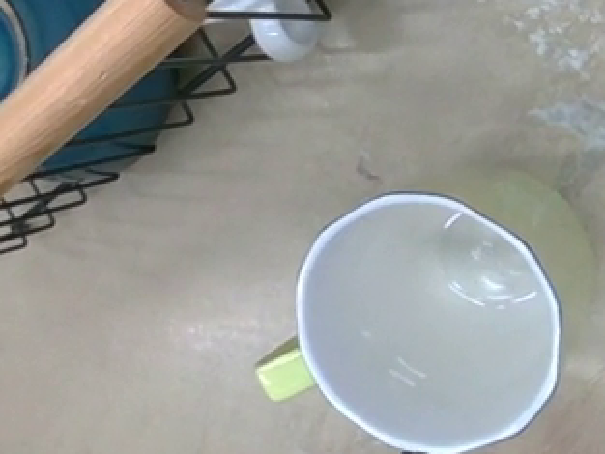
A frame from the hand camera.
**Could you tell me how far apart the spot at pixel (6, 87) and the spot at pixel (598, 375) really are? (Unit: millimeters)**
About 271 mm

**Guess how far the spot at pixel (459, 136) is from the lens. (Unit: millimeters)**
About 363 mm

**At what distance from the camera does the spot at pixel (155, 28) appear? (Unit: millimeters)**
About 197 mm

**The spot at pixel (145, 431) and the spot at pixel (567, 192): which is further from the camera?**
The spot at pixel (145, 431)

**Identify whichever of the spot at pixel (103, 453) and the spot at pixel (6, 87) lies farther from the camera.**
The spot at pixel (103, 453)

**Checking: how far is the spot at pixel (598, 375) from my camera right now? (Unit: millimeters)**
About 359 mm

